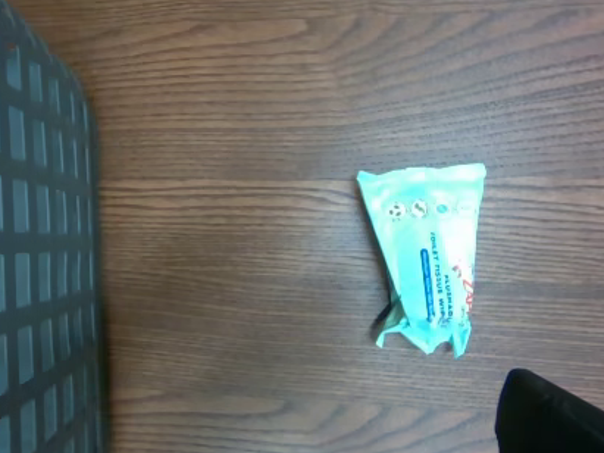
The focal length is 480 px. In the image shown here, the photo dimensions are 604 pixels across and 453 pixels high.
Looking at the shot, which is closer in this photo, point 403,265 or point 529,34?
point 403,265

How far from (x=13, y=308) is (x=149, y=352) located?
15.8 centimetres

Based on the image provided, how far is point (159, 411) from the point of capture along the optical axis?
0.356m

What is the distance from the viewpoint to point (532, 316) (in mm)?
353

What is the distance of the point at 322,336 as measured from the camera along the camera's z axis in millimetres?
355

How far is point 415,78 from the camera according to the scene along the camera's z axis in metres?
0.359

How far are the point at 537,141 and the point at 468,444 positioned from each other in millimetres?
218

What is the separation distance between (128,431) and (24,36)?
28.9 cm

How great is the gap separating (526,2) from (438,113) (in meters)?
0.099

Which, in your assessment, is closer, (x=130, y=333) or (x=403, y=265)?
(x=403, y=265)

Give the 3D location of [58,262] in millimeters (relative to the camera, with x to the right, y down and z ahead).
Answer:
(-145, 21, 268)

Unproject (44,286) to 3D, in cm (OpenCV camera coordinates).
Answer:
(-14.3, 3.3, 24.9)

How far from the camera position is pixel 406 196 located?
342mm

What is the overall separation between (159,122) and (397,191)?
0.186m

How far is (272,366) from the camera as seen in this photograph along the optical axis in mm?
356

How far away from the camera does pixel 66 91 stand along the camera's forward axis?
0.969 feet

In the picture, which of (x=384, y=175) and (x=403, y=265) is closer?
(x=403, y=265)

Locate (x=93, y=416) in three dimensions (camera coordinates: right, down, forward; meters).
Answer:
(-0.145, 0.133, 0.314)

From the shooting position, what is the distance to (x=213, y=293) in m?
0.358

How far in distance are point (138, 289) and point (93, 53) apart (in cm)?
19.3

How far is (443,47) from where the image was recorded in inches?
14.17
